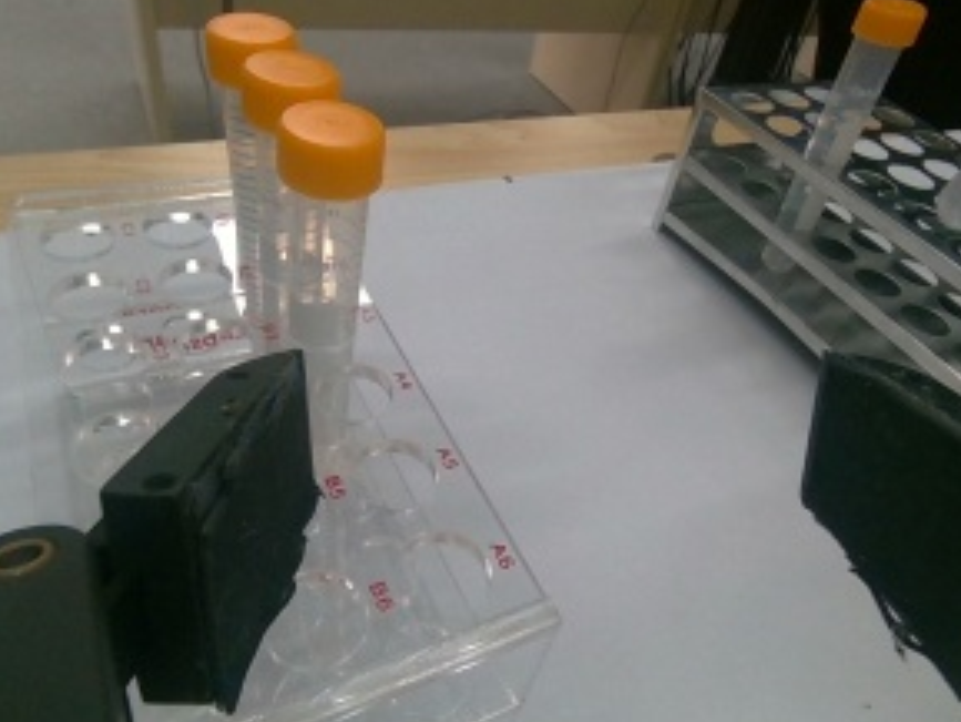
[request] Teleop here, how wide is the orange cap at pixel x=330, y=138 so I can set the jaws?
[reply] 1.9 cm.
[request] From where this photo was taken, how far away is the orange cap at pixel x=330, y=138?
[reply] 13.4 cm.
